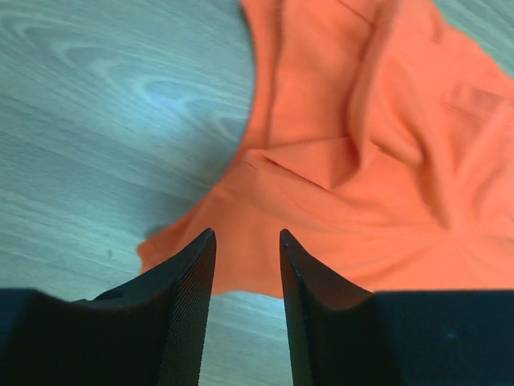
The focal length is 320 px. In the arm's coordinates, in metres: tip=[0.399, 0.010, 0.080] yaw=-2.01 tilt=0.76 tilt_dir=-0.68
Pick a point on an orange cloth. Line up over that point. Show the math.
Orange cloth: at (375, 153)
Where the gripper would land: (231, 215)
Gap right in the picture ~ 0.094 m
Gap up in the picture ~ 0.038 m
Picture right, in the arm's axes = (cos(yaw), sin(yaw)) = (cos(-2.01), sin(-2.01)) = (-0.425, -0.905)
Picture up, in the arm's axes = (-sin(yaw), cos(yaw)) = (0.905, -0.425)
Move = gap right * picture right + gap up * picture up = 0.094 * (-0.425, -0.905) + 0.038 * (0.905, -0.425) = (-0.006, -0.101) m
New position = tip + move = (0.399, 0.010) + (-0.006, -0.101) = (0.393, -0.091) m
Distance to move = sqrt((-0.006)**2 + (-0.101)**2) = 0.101 m
Already lined up (within 0.02 m)? 0.101 >= 0.02, so no
